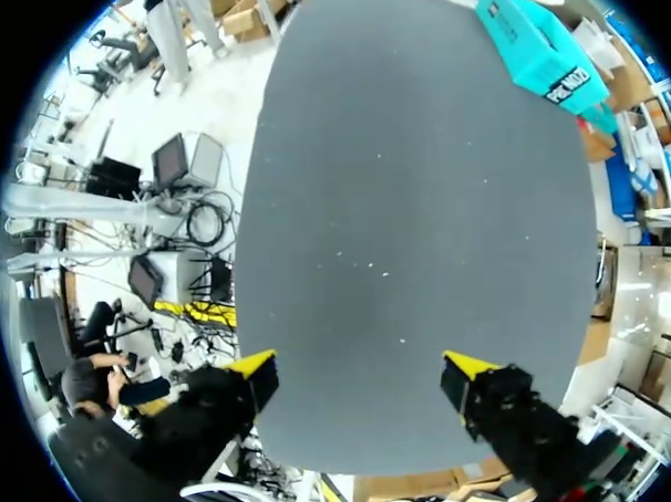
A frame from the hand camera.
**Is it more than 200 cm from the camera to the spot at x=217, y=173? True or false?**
False.

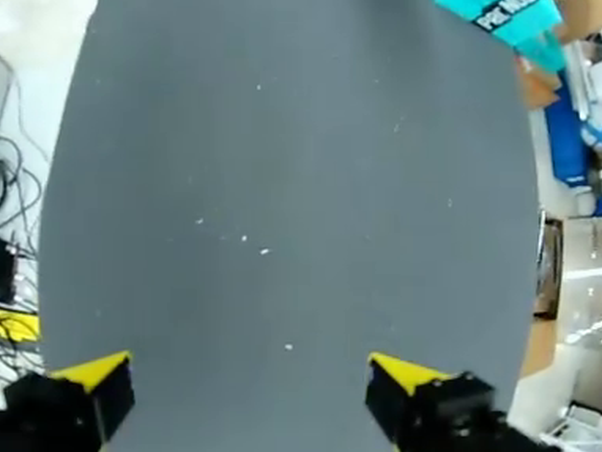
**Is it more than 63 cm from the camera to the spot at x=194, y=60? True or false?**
False.

